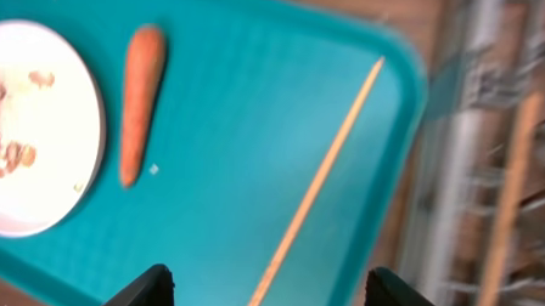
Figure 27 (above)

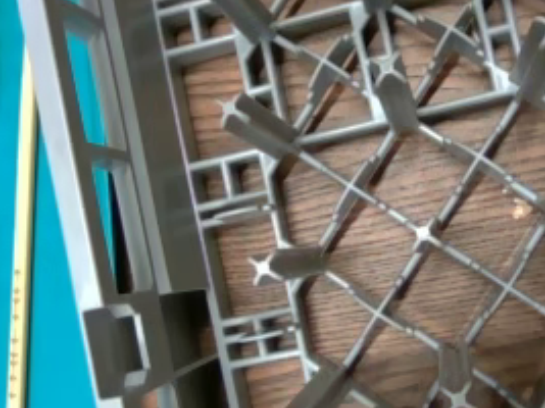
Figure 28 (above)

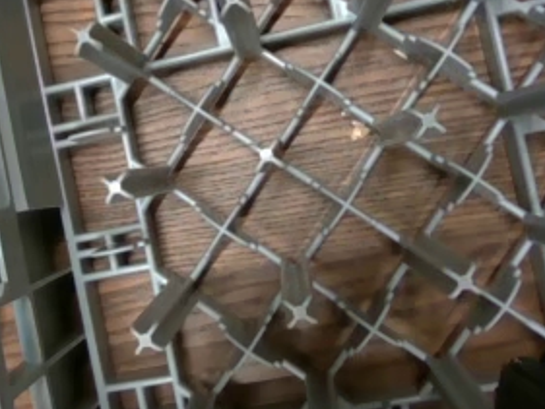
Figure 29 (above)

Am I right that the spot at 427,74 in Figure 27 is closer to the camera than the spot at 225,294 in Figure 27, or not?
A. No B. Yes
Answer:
B. Yes
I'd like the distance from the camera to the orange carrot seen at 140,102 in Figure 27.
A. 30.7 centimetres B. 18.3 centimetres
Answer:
A. 30.7 centimetres
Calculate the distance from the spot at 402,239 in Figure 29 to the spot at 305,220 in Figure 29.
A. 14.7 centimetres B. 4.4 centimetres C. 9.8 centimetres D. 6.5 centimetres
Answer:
B. 4.4 centimetres
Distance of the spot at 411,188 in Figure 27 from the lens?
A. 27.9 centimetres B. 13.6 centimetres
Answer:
A. 27.9 centimetres
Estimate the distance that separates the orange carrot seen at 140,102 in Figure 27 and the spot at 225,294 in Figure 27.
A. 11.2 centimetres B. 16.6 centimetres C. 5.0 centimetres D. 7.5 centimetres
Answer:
B. 16.6 centimetres
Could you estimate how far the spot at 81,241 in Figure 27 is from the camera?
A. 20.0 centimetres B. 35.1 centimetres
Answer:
B. 35.1 centimetres
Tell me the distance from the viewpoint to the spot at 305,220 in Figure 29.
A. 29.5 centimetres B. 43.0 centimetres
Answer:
A. 29.5 centimetres
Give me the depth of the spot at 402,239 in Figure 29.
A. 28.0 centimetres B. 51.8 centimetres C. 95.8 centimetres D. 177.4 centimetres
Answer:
A. 28.0 centimetres
